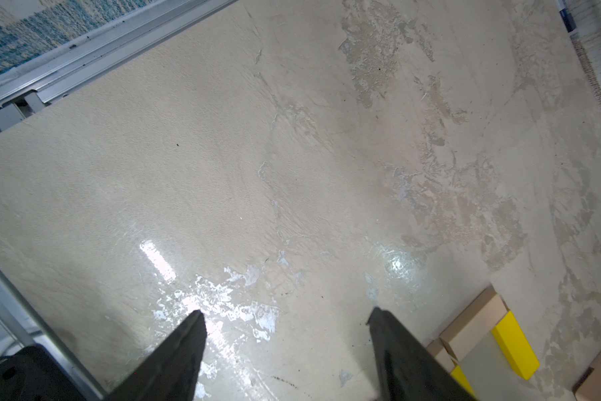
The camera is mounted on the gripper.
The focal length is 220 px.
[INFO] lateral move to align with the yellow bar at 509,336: 27 cm right
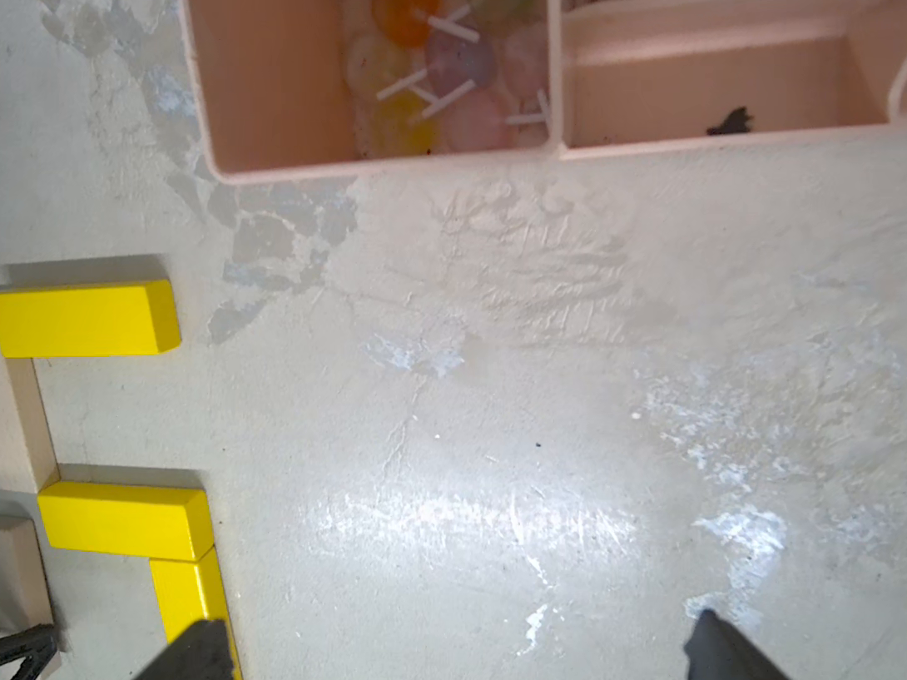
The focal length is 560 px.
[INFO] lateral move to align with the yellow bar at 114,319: 16 cm left
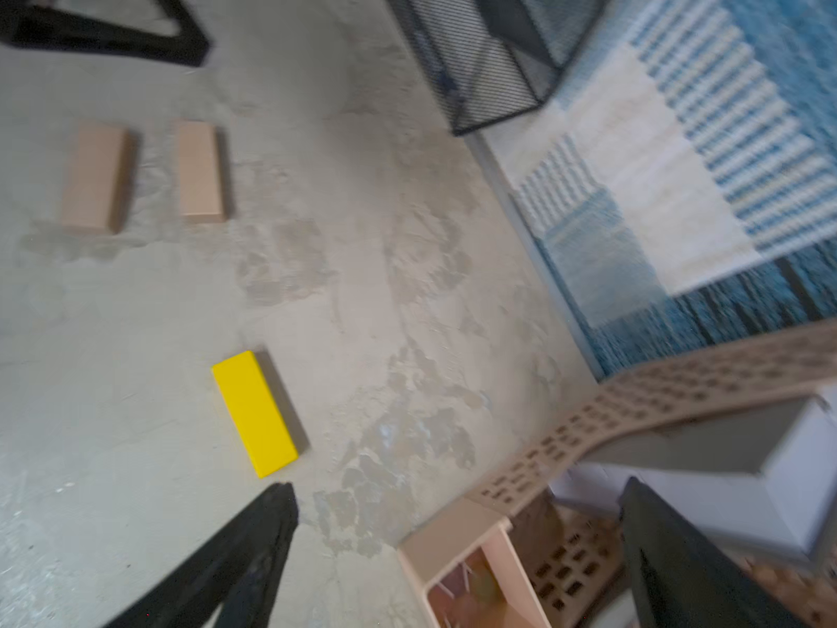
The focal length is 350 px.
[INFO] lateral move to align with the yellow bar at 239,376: 18 cm left
